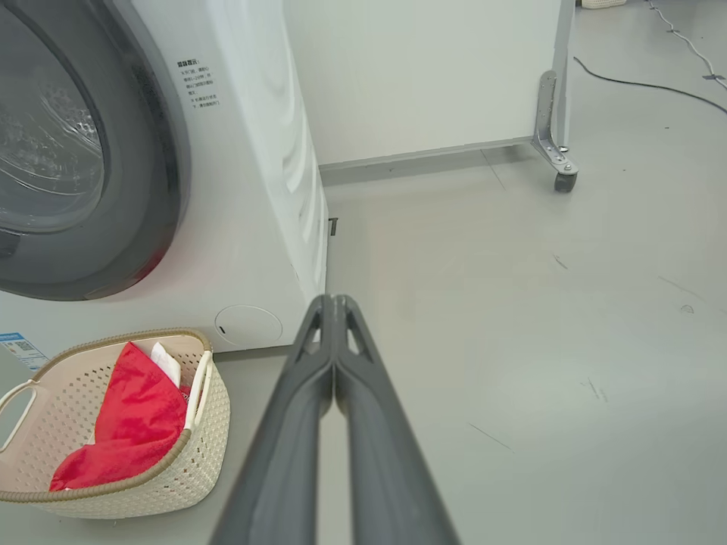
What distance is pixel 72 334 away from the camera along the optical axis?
0.544 m

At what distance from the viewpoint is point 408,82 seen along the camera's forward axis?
2.836 ft

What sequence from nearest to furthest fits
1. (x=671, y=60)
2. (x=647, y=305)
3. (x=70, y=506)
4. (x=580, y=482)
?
(x=70, y=506)
(x=580, y=482)
(x=647, y=305)
(x=671, y=60)

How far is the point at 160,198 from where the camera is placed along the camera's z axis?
368mm

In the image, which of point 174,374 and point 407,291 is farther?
point 407,291

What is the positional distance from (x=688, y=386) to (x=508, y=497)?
0.946ft

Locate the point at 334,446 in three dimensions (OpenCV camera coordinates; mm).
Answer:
(-38, 225, 479)

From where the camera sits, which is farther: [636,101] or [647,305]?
[636,101]

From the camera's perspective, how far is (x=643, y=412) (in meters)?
0.493

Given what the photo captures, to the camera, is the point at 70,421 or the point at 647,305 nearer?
the point at 70,421

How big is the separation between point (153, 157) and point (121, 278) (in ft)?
0.575

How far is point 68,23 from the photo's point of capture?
28.2 centimetres

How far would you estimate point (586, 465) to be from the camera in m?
0.450

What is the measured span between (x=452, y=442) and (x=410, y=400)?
0.076 m

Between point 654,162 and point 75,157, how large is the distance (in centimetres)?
115.4

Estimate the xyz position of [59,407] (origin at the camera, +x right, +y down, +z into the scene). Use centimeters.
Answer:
(-43.4, 19.5, 47.6)

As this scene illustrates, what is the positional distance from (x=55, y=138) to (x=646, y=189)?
1.070 m

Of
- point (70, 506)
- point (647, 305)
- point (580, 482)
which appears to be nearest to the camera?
point (70, 506)

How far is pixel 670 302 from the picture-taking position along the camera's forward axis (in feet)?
2.029

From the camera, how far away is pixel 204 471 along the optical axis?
1.376 ft

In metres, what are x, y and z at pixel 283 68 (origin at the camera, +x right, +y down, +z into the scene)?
(-0.126, -0.322, 0.571)

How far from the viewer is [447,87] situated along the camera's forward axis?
878mm

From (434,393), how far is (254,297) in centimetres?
28.8
